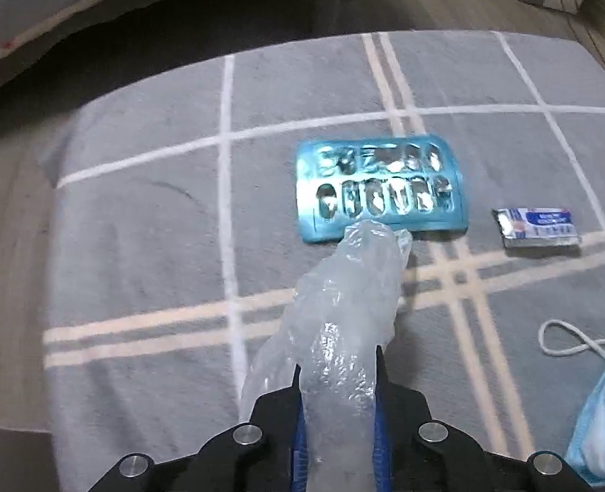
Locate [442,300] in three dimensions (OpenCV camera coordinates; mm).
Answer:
(73, 28, 187)

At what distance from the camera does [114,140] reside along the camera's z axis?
10.05 inches

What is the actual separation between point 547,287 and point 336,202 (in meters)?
0.133

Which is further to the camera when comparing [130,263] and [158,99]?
[158,99]

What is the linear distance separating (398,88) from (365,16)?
1.871 ft

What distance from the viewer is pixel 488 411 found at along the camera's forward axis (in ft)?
0.518

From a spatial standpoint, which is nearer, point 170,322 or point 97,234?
point 170,322

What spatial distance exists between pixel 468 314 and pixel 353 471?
0.399 feet

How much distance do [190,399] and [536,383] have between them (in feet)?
0.594

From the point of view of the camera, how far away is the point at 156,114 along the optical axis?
0.862 ft

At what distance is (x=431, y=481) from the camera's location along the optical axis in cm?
6.0

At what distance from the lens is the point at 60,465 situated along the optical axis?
0.513ft

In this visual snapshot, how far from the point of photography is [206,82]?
0.897 feet

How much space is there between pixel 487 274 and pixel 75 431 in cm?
25.1

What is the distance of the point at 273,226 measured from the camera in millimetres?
214

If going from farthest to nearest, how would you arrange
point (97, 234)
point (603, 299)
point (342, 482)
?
point (97, 234) > point (603, 299) > point (342, 482)

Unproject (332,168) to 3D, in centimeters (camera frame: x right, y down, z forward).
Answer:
(1.7, -4.6, 21.7)

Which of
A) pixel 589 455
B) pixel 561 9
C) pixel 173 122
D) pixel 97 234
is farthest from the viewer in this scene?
pixel 561 9

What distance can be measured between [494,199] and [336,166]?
0.100m

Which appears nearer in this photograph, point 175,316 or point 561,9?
point 175,316

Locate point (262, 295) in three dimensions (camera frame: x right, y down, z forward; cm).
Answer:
(-2.1, 2.6, 19.6)

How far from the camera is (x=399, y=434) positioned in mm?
72

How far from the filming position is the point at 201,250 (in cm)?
21.0
